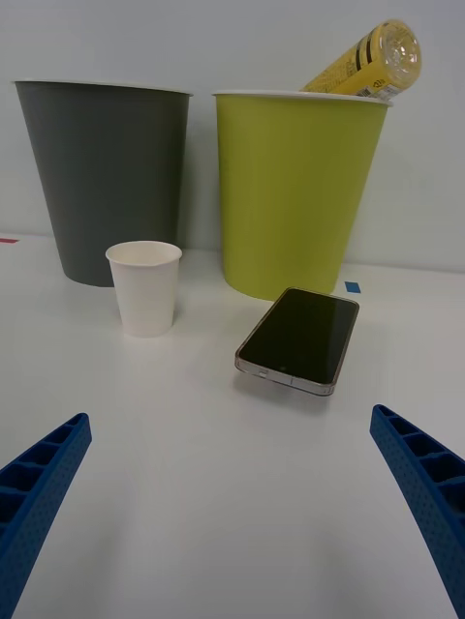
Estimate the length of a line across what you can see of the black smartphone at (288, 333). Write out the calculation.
True span ≈ 7.8 cm
Edges: (258, 324), (345, 351)
Span in the image = √((345 - 258)² + (351 - 324)²) = 91 px
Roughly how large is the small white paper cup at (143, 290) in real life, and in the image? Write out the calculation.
True span ≈ 10.0 cm
Edges: (143, 241), (143, 337)
Span in the image = 337 - 241 = 96 px
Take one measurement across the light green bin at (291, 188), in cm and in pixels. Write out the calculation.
True span ≈ 16.5 cm
Edges: (220, 194), (359, 198)
Span in the image = √((359 - 220)² + (198 - 194)²) = 139 px
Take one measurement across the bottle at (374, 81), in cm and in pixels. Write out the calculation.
True span ≈ 6.2 cm
Edges: (348, 50), (389, 99)
Span in the image = √((389 - 348)² + (99 - 50)²) = 64 px
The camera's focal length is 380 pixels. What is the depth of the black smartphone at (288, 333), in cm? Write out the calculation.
Depth = focal length × true span / span in the image = 380 × 7.8 / 91 = 32.6 cm
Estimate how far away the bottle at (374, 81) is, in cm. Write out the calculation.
Depth = focal length × true span / span in the image = 380 × 6.2 / 64 = 36.8 cm
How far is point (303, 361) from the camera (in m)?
0.298
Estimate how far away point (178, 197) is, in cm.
51.6
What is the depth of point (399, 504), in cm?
23.3
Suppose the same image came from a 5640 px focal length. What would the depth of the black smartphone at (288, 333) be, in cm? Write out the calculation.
Depth = focal length × true span / span in the image = 5640 × 7.8 / 91 = 483.4 cm
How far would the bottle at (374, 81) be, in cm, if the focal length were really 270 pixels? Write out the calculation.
Depth = focal length × true span / span in the image = 270 × 6.2 / 64 = 26.2 cm
